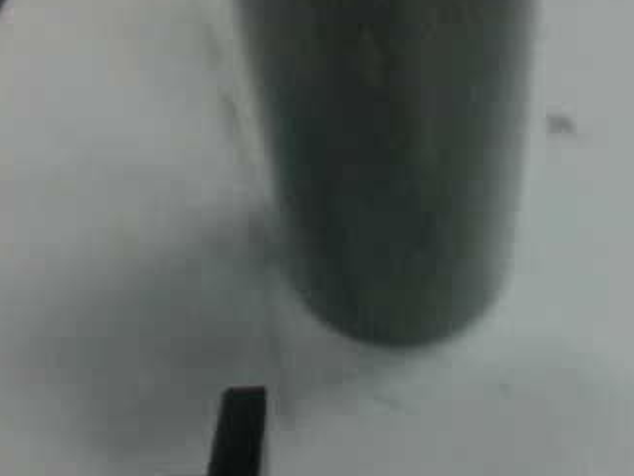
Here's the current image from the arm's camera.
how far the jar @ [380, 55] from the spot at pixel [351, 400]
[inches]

~5 in

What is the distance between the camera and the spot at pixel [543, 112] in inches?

~14 in

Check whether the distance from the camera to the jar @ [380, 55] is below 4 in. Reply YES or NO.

NO

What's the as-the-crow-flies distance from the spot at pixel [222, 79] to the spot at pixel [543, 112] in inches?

~4 in

